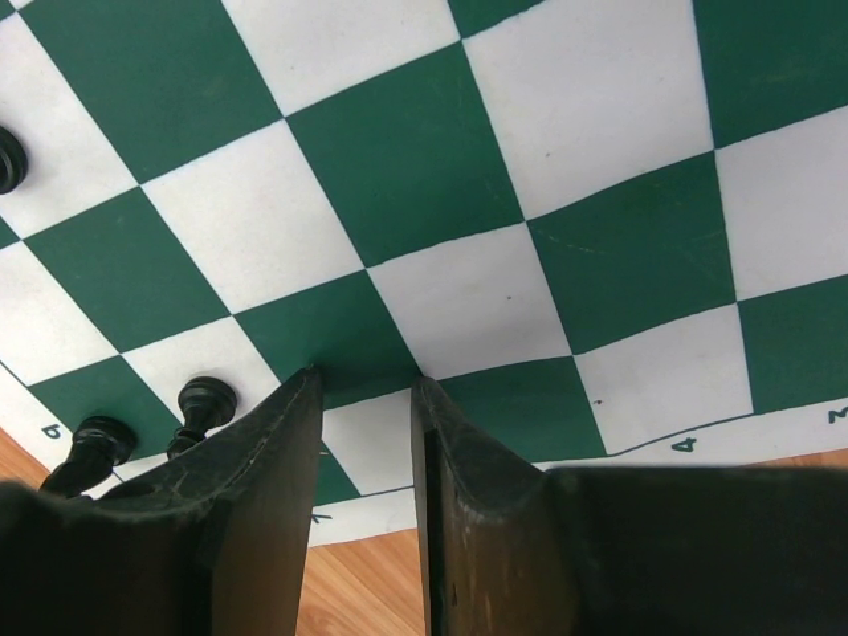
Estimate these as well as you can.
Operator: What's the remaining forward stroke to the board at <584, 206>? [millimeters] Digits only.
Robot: 9
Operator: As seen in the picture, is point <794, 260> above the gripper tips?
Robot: yes
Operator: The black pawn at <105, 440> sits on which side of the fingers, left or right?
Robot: left
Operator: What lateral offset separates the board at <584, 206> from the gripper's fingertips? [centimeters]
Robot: right: 4.6
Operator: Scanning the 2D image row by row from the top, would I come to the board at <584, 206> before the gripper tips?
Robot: yes
